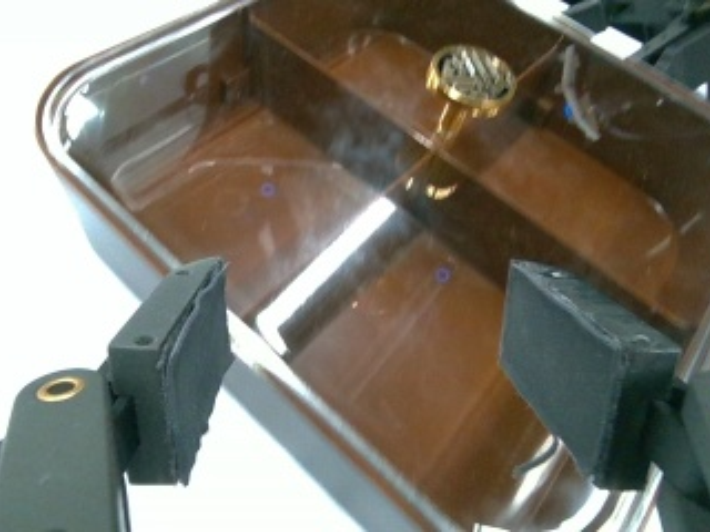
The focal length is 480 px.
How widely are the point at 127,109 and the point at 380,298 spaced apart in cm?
15.0

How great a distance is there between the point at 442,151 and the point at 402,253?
0.178 feet

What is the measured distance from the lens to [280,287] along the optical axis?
0.22 m

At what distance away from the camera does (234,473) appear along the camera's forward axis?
0.18 m

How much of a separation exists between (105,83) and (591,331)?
0.21 m

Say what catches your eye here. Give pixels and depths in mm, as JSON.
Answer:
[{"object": "knob", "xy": [473, 76], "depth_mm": 184}]

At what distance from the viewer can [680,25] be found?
0.28 metres

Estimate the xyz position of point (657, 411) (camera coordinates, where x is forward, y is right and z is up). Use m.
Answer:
(0.069, 0.042, -0.020)

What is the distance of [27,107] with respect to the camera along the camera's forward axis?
0.825ft

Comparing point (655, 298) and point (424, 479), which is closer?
point (424, 479)

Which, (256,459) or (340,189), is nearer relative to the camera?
(256,459)

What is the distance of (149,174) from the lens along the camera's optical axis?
0.24m

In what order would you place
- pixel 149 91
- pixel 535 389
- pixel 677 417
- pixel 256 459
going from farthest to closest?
pixel 149 91, pixel 256 459, pixel 535 389, pixel 677 417

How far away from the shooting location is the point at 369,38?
332mm

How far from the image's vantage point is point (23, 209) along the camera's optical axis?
0.22 m

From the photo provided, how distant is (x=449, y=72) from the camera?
0.597ft

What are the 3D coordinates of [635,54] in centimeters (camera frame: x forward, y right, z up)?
(28.6, 16.1, 12.2)
